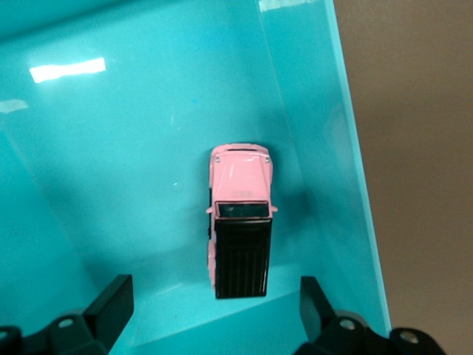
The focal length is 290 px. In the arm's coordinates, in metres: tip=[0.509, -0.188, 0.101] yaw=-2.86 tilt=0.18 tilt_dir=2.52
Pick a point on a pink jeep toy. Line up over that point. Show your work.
Pink jeep toy: pixel (240, 210)
Going straight down, the gripper lands at: (214, 239)
Gap right in the picture: about 0.021 m
Gap up in the picture: about 0.019 m
Picture right, in the arm's axes = (cos(yaw), sin(yaw)) = (cos(-2.86), sin(-2.86)) = (-0.961, -0.278)
Picture up, in the arm's axes = (-sin(yaw), cos(yaw)) = (0.278, -0.961)
Move = gap right * picture right + gap up * picture up = 0.021 * (-0.961, -0.278) + 0.019 * (0.278, -0.961) = (-0.015, -0.024) m
Target = tip + move = (0.509, -0.188) + (-0.015, -0.024) = (0.494, -0.212) m
Length of the move = sqrt((-0.015)^2 + (-0.024)^2) = 0.028 m
Already lined up (within 0.02 m)? 0.028 >= 0.02, so no
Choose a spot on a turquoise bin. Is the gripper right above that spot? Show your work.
Turquoise bin: pixel (122, 92)
Going straight down, the gripper lands at: (214, 239)
Gap right in the picture: about -0.067 m
Gap up in the picture: about 0.109 m
Picture right, in the arm's axes = (cos(yaw), sin(yaw)) = (cos(-2.86), sin(-2.86)) = (-0.961, -0.278)
Picture up, in the arm's axes = (-sin(yaw), cos(yaw)) = (0.278, -0.961)
Move = gap right * picture right + gap up * picture up = -0.067 * (-0.961, -0.278) + 0.109 * (0.278, -0.961) = (0.095, -0.086) m
Target = tip + move = (0.509, -0.188) + (0.095, -0.086) = (0.604, -0.274) m
Length of the move = sqrt(0.095^2 + (-0.086)^2) = 0.128 m
Lined up (within 0.02 m)? 0.128 >= 0.02, so no
